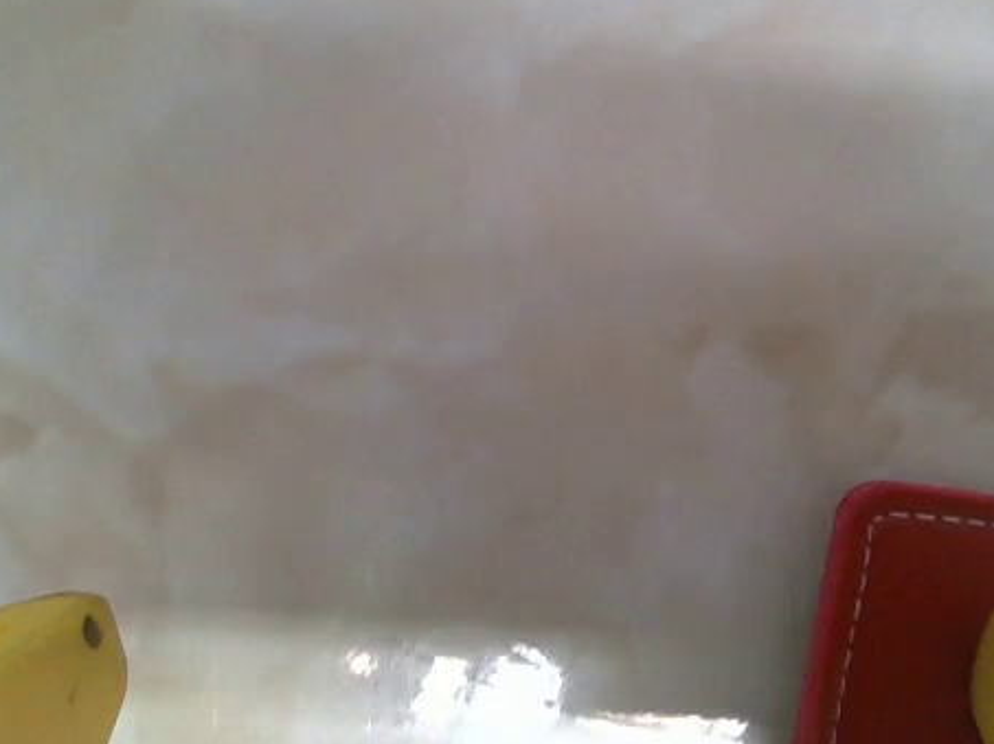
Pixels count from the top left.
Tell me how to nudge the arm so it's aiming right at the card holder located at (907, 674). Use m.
0.042 to the right and 0.008 down
